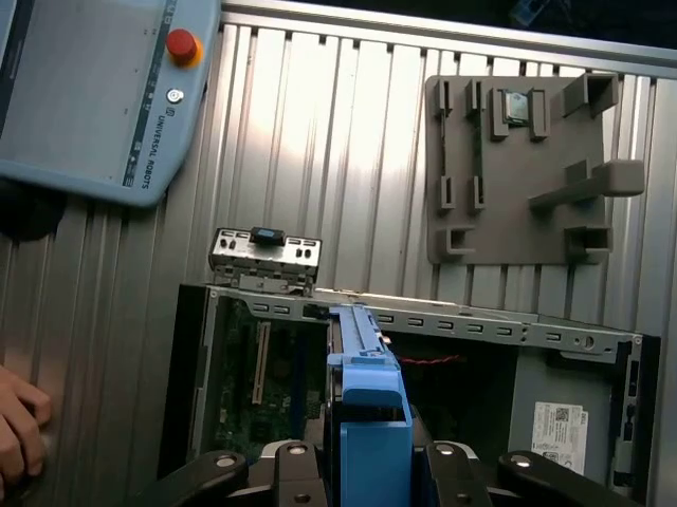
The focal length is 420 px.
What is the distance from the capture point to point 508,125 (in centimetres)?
47.9

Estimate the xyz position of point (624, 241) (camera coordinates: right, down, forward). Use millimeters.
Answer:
(336, -21, 486)

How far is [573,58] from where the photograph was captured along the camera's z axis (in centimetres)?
49.2

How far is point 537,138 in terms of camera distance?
474 mm

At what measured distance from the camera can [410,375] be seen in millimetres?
456

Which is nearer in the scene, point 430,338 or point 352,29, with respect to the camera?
point 430,338

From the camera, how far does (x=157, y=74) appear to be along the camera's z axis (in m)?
0.445

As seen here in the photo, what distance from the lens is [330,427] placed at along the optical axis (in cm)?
12.9

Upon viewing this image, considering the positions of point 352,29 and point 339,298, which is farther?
point 352,29

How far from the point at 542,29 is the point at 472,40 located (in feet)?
3.566

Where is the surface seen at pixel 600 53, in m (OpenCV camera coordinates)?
(0.314, -0.247, 0.495)

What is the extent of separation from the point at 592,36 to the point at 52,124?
1555mm

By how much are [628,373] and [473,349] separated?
13.5cm

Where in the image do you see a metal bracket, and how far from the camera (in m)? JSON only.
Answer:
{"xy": [264, 254], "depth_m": 0.344}

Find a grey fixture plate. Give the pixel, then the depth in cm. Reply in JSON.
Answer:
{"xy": [518, 160], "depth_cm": 47.9}

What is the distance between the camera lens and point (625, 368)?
12.25 inches

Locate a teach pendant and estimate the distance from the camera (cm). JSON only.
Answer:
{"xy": [95, 95], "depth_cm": 44.6}

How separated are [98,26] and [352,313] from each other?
0.454 metres

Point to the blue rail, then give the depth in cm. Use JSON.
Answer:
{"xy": [365, 390], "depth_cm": 11.8}

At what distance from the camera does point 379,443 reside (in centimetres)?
11.8

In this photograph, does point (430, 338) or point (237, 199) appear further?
point (237, 199)
